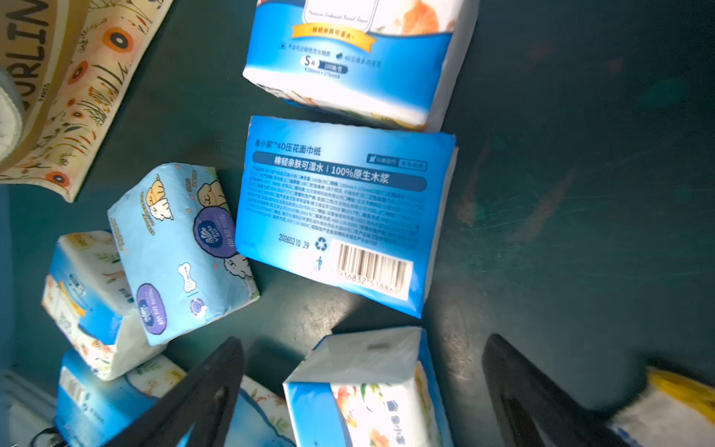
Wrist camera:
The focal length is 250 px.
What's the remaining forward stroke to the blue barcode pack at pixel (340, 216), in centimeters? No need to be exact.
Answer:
Roughly 7 centimeters.
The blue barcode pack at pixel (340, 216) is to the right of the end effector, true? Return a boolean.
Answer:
False
